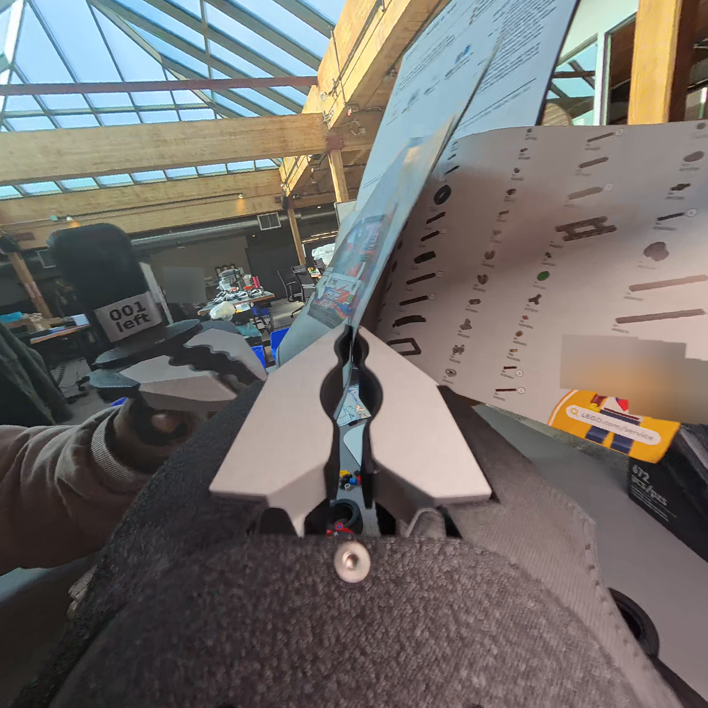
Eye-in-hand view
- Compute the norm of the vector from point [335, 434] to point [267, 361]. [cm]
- 99.4 cm
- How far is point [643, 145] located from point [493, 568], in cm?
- 24.8 cm
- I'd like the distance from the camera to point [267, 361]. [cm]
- 102.7 cm
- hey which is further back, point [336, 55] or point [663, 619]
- point [336, 55]
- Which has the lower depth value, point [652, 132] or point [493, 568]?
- point [493, 568]
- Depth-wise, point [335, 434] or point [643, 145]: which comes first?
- point [335, 434]
